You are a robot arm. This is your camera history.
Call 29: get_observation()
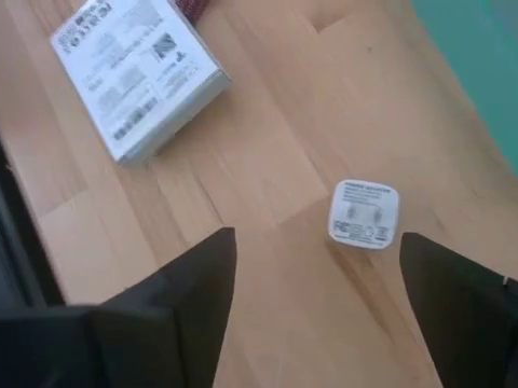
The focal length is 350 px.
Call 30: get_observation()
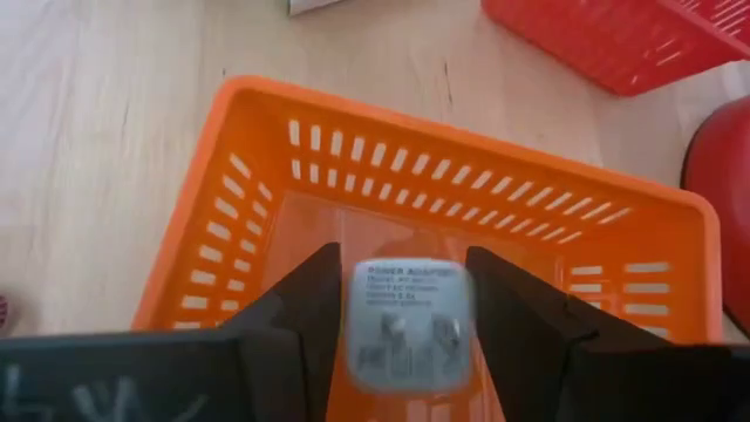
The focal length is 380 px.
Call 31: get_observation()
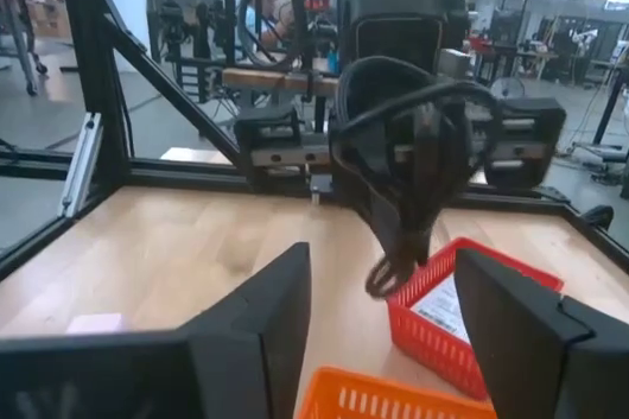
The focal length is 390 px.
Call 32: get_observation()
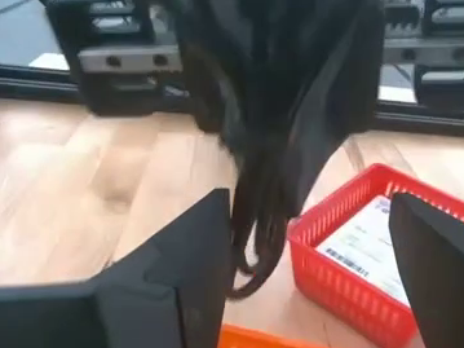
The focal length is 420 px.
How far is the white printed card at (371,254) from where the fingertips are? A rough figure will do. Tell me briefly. About 24 cm.
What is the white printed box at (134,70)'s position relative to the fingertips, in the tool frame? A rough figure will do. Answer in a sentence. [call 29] Travel 11 cm to the left, 5 cm up and 13 cm forward.
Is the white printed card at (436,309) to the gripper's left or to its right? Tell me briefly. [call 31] Right, that's it.
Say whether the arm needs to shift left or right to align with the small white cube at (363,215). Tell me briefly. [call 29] Confirmed: right.
